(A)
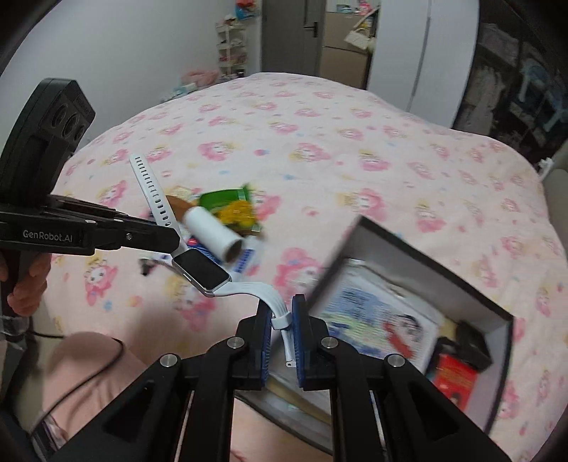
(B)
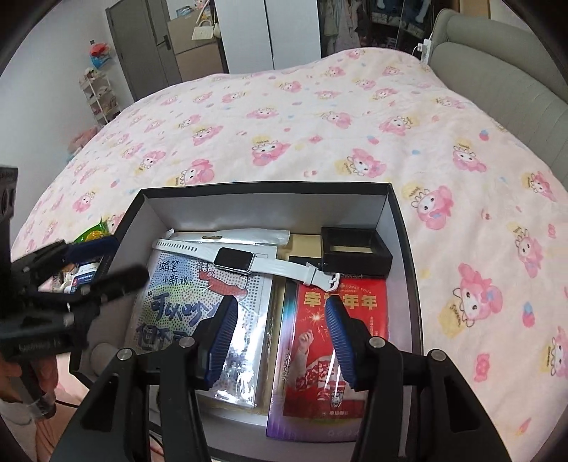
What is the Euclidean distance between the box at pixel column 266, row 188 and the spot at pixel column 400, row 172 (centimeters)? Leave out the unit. 25.2
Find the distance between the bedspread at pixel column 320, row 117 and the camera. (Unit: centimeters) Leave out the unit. 46.8
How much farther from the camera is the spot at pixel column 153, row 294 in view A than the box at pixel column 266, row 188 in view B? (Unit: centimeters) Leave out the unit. 6.4
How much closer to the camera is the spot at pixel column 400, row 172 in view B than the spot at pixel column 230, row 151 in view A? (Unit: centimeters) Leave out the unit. 16.5
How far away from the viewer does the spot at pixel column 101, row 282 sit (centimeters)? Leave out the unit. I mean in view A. 27.3
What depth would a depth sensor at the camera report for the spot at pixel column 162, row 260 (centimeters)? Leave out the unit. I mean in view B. 25.0
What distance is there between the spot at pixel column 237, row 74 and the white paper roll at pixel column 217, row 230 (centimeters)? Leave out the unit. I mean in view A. 247.8
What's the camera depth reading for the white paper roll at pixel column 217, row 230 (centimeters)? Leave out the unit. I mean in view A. 29.7
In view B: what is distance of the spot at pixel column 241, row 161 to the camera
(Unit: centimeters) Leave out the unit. 39.5
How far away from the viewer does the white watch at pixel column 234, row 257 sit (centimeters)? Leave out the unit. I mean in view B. 22.6
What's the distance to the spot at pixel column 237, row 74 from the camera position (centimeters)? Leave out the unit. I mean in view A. 187.8
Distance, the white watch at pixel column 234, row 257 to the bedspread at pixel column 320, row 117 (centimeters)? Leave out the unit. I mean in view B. 42.8
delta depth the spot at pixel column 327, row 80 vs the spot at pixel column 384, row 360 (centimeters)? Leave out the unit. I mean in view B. 55.7
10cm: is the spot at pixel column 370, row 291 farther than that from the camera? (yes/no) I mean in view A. yes
